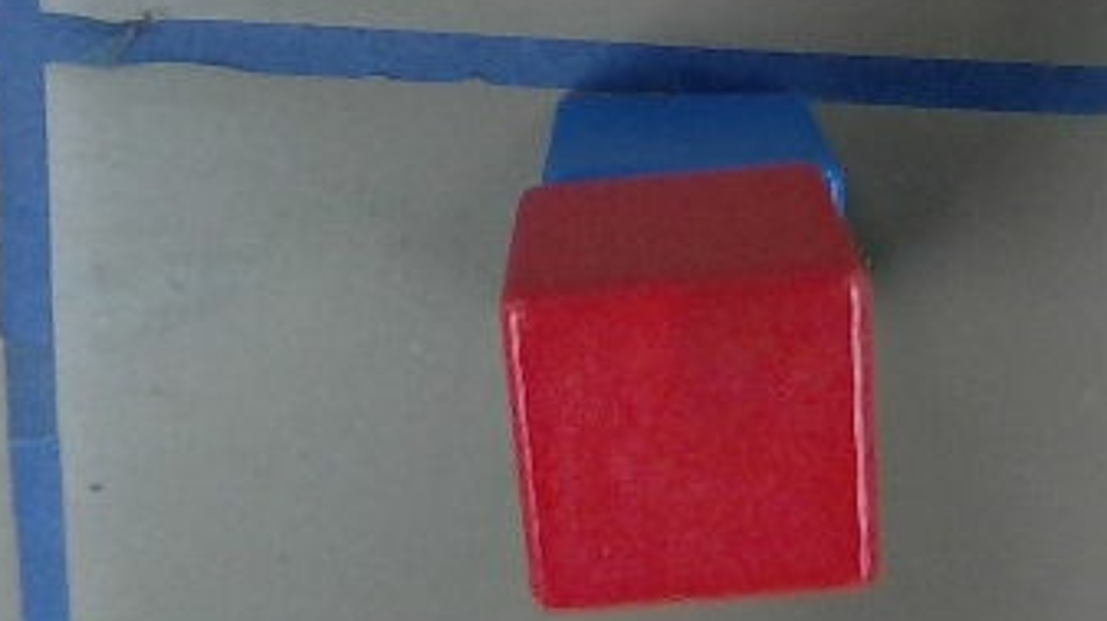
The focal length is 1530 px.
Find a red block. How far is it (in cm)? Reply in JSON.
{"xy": [684, 310], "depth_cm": 19.1}
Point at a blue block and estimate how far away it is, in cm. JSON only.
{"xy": [612, 136], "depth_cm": 26.6}
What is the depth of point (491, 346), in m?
0.308
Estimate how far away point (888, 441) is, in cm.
31.5
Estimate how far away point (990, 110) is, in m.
0.296
